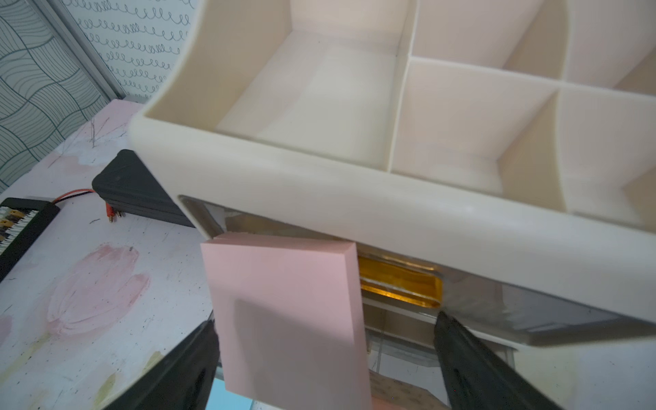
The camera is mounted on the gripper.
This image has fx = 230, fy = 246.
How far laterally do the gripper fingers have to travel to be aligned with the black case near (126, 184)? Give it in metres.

Maybe 0.259 m to the left.

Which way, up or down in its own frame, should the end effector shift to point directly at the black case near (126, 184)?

Go down.

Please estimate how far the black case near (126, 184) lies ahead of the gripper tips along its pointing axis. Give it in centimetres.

Around 21.0 cm to go.

